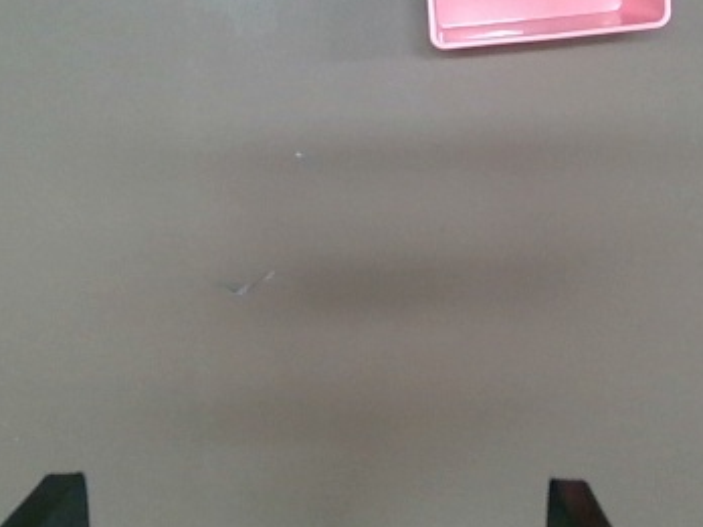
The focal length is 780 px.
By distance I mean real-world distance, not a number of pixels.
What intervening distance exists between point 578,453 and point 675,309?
0.136m

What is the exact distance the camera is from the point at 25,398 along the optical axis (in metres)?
0.622

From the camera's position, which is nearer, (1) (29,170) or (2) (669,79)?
(2) (669,79)

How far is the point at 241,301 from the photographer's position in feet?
1.937

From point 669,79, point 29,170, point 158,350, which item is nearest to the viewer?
point 669,79

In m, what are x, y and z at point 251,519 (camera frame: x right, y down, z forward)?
(-0.080, 0.206, 0.647)

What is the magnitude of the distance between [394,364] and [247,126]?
21.0 centimetres

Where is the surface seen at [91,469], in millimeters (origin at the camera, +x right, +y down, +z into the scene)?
(-206, 163, 638)

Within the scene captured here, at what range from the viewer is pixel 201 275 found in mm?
585

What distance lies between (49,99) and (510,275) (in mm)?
353

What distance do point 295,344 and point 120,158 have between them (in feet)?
0.616

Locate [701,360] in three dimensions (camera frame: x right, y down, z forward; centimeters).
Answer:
(26.7, 7.4, 59.1)

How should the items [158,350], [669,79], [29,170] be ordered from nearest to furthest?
[669,79] < [29,170] < [158,350]

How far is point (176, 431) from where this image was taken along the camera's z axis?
625 millimetres

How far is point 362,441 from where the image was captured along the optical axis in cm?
62.2

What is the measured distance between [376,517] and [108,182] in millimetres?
337

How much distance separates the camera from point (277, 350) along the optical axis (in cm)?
60.1

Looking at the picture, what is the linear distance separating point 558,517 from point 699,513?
0.571m

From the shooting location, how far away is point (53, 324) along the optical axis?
602 millimetres

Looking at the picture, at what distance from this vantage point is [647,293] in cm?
57.7

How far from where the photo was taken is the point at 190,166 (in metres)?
0.561

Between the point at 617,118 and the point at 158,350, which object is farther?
the point at 158,350

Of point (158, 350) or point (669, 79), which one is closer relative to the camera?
point (669, 79)
